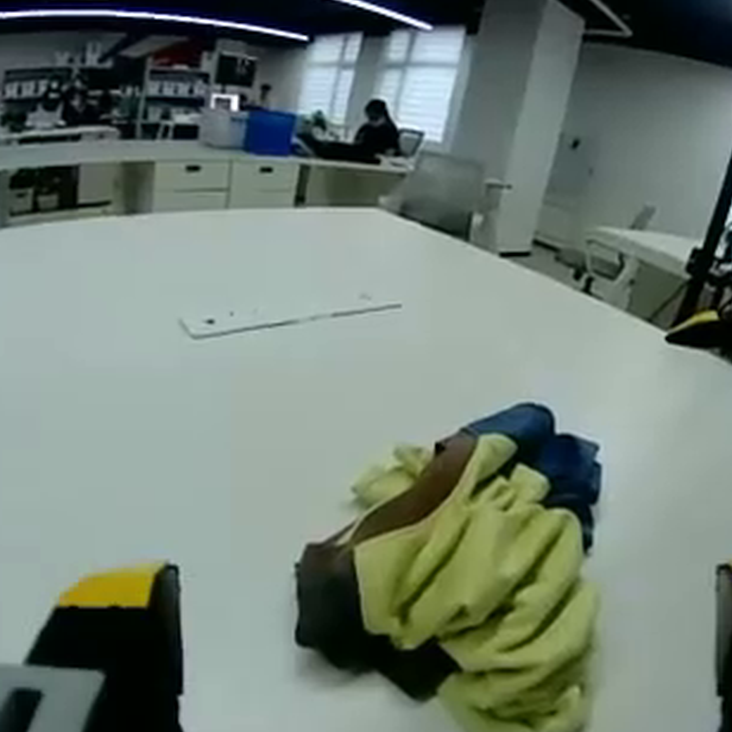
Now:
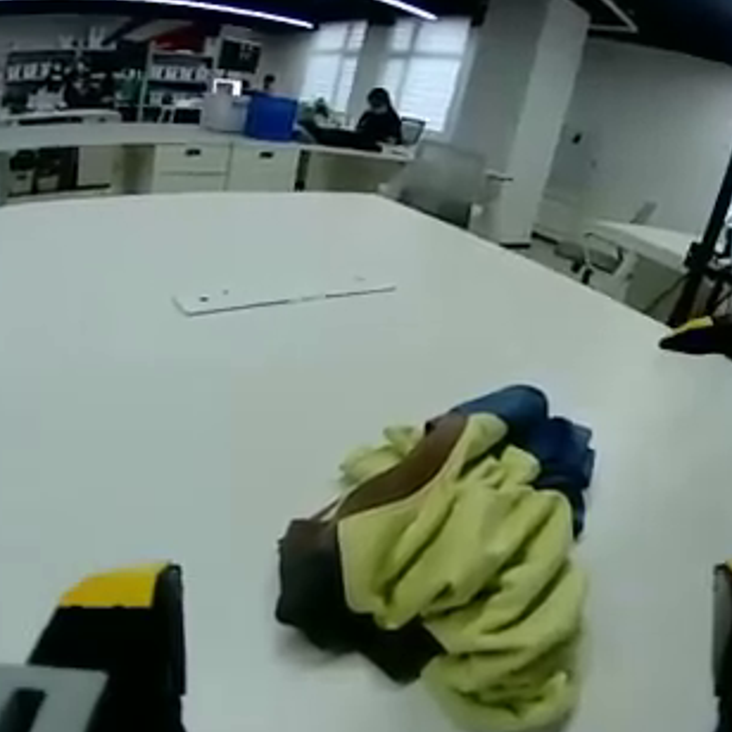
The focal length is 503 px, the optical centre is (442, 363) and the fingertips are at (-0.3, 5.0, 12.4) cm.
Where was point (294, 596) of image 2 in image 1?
[312, 620]
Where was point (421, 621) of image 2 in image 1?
[437, 641]
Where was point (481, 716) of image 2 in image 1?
[497, 731]
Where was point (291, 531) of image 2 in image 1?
[306, 555]
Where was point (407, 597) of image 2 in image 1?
[423, 618]
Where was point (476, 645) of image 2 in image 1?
[492, 663]
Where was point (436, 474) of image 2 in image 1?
[448, 496]
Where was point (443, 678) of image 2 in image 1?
[460, 696]
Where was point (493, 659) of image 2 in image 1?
[508, 676]
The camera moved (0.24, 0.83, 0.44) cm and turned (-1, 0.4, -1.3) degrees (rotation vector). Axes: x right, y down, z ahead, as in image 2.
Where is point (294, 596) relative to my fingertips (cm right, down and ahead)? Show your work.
In image 1: (312, 620)
Lens distortion: too large to triangulate
Estimated depth ≈ 21.4 cm
Right of the camera ≈ -7.1 cm
Down from the camera ≈ 11.1 cm
Offset = (right, down, depth) − fingertips = (-7.1, 11.1, 21.4) − (-0.3, 5.0, 12.4) = (-6.8, 6.1, 9.0) cm
Between the fingers? no
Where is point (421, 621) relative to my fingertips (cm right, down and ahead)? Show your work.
In image 1: (437, 641)
Lens distortion: too large to triangulate
Estimated depth ≈ 21.2 cm
Right of the camera ≈ -1.0 cm
Down from the camera ≈ 12.0 cm
Offset = (right, down, depth) − fingertips = (-1.0, 12.0, 21.2) − (-0.3, 5.0, 12.4) = (-0.7, 7.0, 8.8) cm
Between the fingers? no
